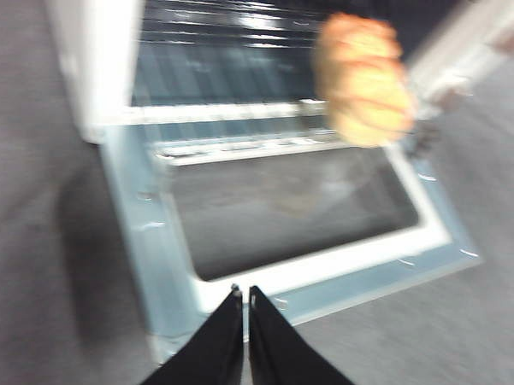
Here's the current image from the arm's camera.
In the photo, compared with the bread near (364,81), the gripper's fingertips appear lower.
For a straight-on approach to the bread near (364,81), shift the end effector 85 millimetres to the right and 57 millimetres up.
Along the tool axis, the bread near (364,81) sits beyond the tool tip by 178 millimetres.
